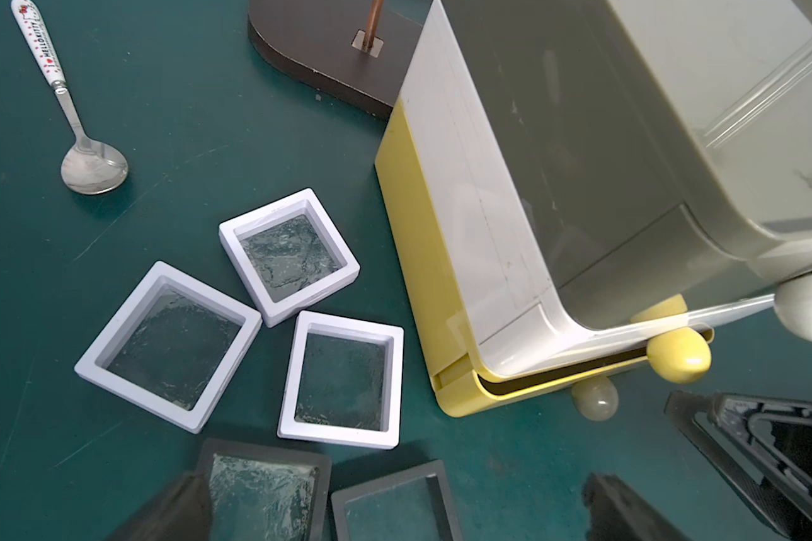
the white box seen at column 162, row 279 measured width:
0.07 metres.
